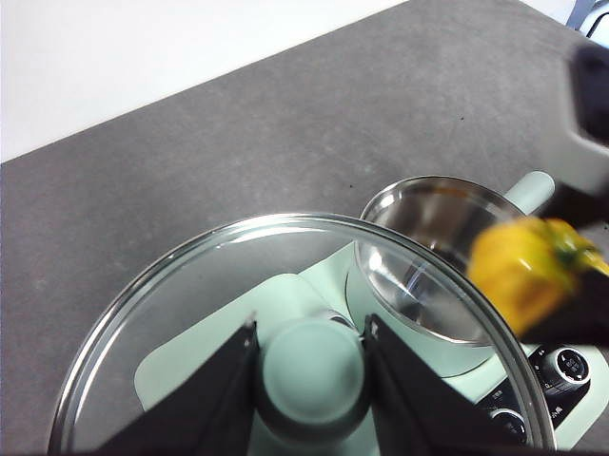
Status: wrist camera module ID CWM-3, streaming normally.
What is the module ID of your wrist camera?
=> CWM-3
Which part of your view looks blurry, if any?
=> The yellow object at the right
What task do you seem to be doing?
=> Moving a glass lid onto or off a pot
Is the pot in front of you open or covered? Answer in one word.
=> Open
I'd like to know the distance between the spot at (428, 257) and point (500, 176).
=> Straight line: 0.477 metres.
